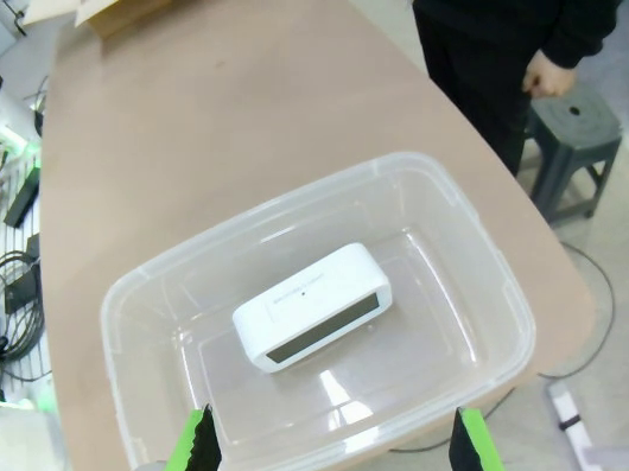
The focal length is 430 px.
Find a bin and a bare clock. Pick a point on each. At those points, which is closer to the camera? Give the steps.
Bin: pixel (144, 309), depth ~ 39.8 cm
Bare clock: pixel (311, 306), depth ~ 35.2 cm
Depths: 35.2 < 39.8
Closer: bare clock
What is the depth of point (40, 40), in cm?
271.2
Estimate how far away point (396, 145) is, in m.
0.48
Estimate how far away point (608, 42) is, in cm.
156.7
